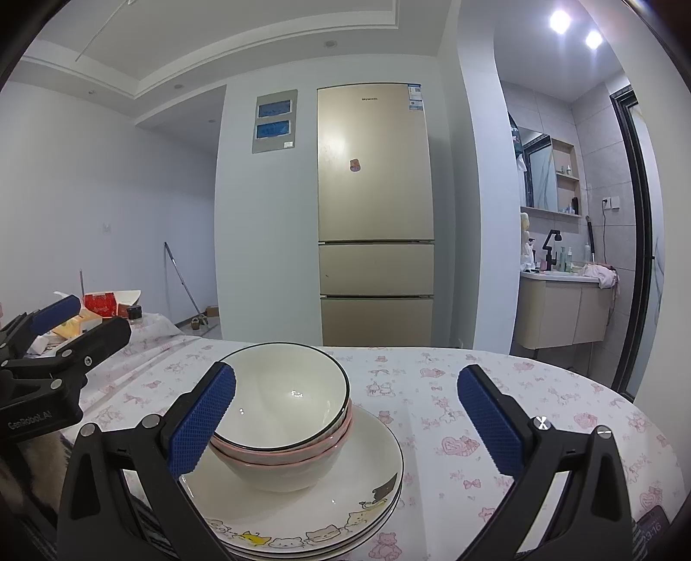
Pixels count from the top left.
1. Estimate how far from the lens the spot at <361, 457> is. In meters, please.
0.218 meters
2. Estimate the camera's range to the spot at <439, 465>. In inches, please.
8.7 inches
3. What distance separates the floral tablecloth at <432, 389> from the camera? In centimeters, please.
38.5 centimeters
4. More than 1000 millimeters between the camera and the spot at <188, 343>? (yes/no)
no
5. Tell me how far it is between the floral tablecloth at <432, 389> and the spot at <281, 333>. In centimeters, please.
159.7 centimeters
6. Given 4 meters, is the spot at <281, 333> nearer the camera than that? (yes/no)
yes
